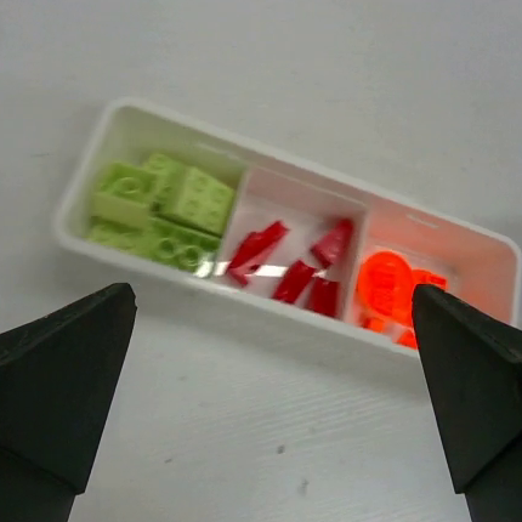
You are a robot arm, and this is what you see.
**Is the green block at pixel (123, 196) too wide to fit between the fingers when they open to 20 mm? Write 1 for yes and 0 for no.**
1

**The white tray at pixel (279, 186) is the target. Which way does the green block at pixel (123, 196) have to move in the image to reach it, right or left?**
right

